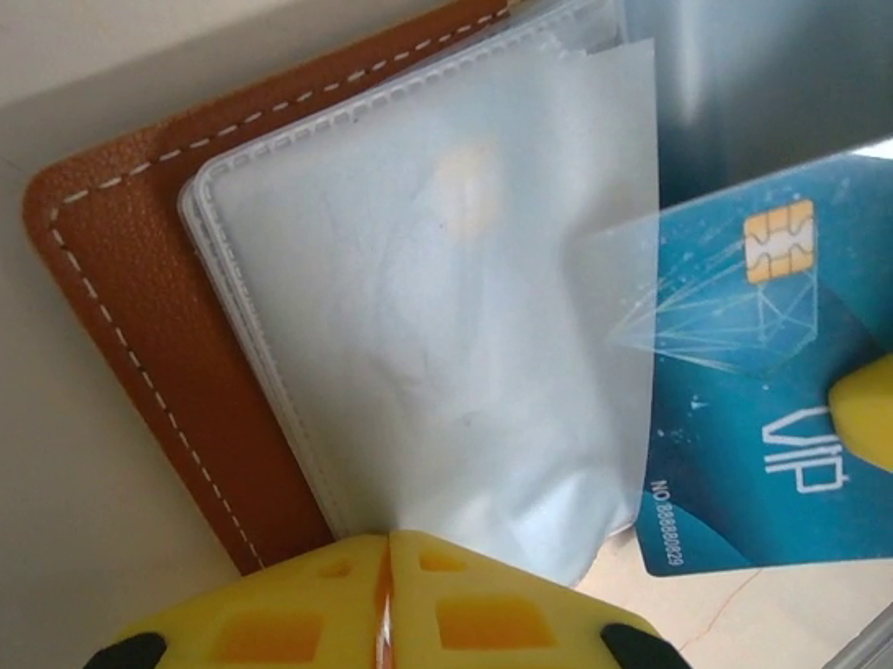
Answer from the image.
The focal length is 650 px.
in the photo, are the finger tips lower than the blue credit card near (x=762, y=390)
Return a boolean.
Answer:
true
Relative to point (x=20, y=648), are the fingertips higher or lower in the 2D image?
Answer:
higher
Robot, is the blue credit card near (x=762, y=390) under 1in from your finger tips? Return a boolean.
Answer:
false
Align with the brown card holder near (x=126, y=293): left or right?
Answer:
left
